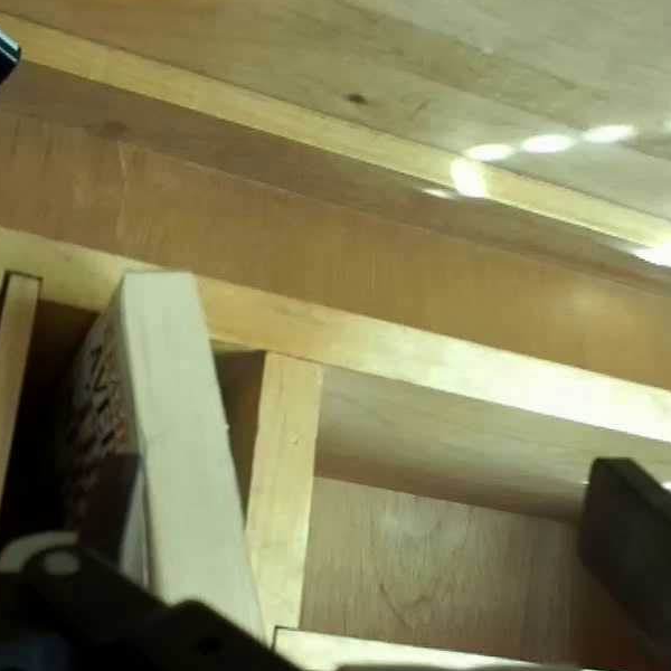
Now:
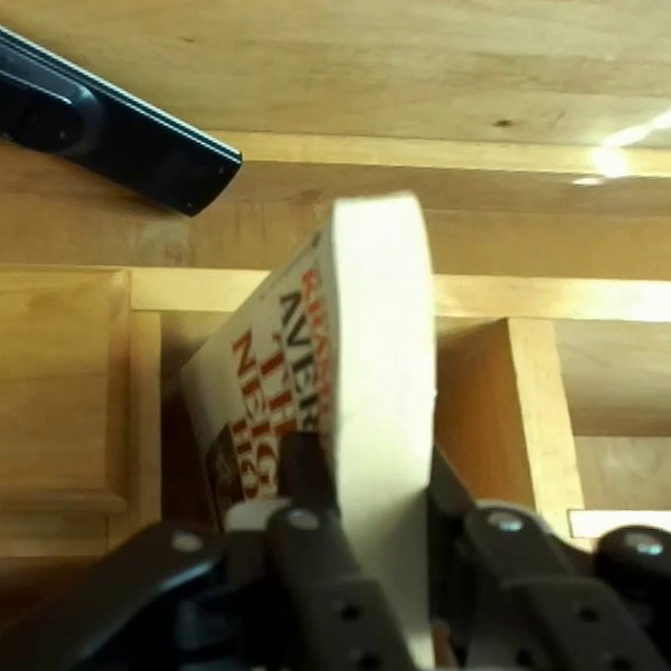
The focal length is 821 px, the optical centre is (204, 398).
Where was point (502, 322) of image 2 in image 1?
[259, 355]
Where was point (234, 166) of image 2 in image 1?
[7, 64]
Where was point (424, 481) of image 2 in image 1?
moved
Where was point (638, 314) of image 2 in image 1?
[431, 380]
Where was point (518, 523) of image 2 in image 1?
on the gripper
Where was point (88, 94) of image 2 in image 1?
out of view
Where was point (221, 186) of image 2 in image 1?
out of view
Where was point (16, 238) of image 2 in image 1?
out of view
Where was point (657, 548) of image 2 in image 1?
on the gripper
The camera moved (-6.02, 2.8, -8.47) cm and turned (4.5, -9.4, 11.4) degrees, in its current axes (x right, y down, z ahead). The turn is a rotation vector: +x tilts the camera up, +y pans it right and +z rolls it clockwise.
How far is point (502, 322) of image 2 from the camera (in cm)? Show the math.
Same point in image 1: (259, 355)
Lens distortion: small
Without the rotation = (259, 355) rotated by (-4.5, 9.4, -11.4) degrees = (393, 395)
Disparity in x = 393 − 502 = -109 px
Pixels from centre = 393 − 204 = 189 px
Depth = (focal length × move right − pixels from centre × move ahead) / disparity = (821 × (-6.02) − 189 × (-8.47)) / (-109) = (-4942.42 − (-1600.83)) / (-109) = -3341.59 / (-109) = 30.7 cm
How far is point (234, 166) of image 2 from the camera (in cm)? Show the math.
Same point in image 1: (7, 64)
Lens distortion: small
Without the rotation = (7, 64) rotated by (-4.5, 9.4, -11.4) degrees = (96, 175)
Disparity in x = 96 − 234 = -138 px
Pixels from centre = 96 − 204 = -108 px
Depth = (focal length × move right − pixels from centre × move ahead) / disparity = (821 × (-6.02) − (-108) × (-8.47)) / (-138) = (-4942.42 − 914.76) / (-138) = -5857.18 / (-138) = 42.4 cm
